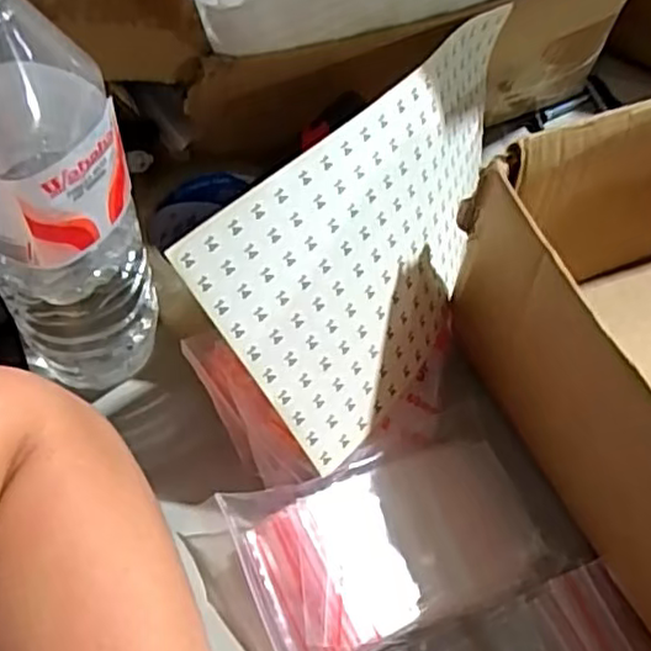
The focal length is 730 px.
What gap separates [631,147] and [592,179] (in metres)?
0.022

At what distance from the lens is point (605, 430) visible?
292 millimetres

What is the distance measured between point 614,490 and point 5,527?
0.779 feet

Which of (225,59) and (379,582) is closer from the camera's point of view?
(379,582)

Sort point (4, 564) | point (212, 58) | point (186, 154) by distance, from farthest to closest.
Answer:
1. point (186, 154)
2. point (212, 58)
3. point (4, 564)

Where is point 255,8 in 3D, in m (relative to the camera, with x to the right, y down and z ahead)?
(-0.030, -0.135, 0.309)

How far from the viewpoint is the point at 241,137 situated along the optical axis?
388mm

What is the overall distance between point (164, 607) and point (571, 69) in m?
0.420

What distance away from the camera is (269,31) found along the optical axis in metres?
0.328

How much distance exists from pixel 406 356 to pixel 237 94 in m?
0.154

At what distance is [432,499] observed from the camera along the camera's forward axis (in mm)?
339

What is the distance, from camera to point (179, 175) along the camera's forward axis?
400 millimetres

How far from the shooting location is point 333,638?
29.4cm

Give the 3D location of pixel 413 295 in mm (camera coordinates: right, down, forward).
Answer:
(42, -14, 351)

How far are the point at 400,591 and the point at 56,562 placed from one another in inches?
5.50

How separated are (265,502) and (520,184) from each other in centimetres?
17.9

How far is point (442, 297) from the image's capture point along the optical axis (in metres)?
0.375

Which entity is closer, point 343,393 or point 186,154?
point 343,393

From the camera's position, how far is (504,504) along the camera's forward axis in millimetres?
348

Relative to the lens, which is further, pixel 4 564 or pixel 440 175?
pixel 440 175

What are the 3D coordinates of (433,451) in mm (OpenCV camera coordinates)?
(52, 62, 353)

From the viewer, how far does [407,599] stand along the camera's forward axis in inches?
11.97

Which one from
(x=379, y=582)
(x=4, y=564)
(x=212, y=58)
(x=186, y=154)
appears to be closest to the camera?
(x=4, y=564)
